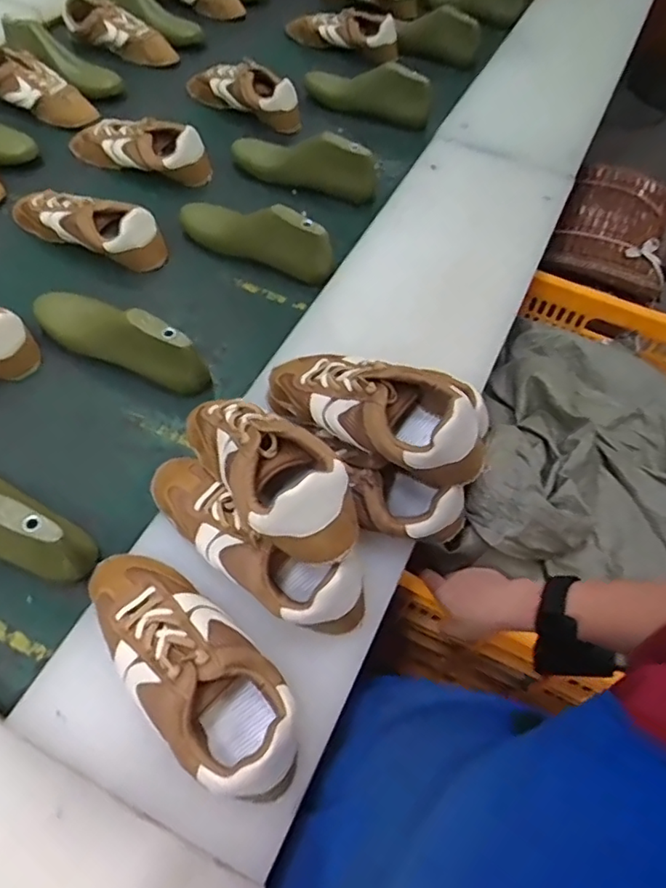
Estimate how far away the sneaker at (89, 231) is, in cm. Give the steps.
Edges: (13, 204), (167, 257)
Physical size across the line of sight ≈ 23.2 cm
Size in pixels = √((167 − 13)² + (257 − 204)²) = 163 px
Focal length ≈ 570 px
Depth = focal length × physical size ÷ size in pixels = 570 × 23.2 ÷ 163 = 81.1 cm
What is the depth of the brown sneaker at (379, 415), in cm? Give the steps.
Edges: (272, 370), (481, 471)
Physical size across the line of sight ≈ 22.2 cm
Size in pixels = √((481 − 272)² + (471 − 370)²) = 232 px
Depth = focal length × physical size ÷ size in pixels = 570 × 22.2 ÷ 232 = 54.5 cm
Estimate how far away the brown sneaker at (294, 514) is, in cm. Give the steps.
Edges: (217, 400), (338, 560)
Physical size across the line of sight ≈ 17.6 cm
Size in pixels = √((338 − 217)² + (560 − 400)²) = 201 px
Depth = focal length × physical size ÷ size in pixels = 570 × 17.6 ÷ 201 = 49.9 cm
